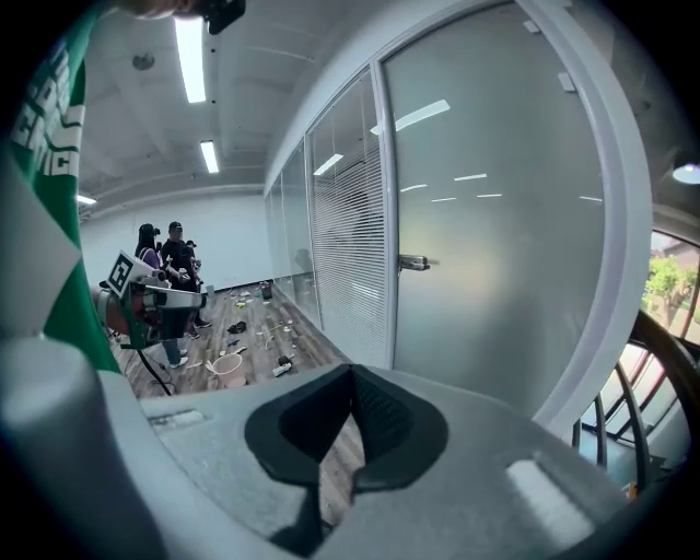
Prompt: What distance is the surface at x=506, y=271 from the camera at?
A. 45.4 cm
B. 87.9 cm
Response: A

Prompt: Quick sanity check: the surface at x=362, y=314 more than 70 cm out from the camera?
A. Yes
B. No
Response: A

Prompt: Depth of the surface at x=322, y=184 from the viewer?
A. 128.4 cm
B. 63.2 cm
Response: A

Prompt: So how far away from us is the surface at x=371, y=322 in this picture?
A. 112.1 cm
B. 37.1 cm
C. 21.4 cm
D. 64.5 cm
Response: A

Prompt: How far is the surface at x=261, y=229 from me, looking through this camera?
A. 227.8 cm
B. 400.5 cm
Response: B

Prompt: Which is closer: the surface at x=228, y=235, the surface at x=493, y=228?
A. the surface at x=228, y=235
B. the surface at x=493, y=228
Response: B

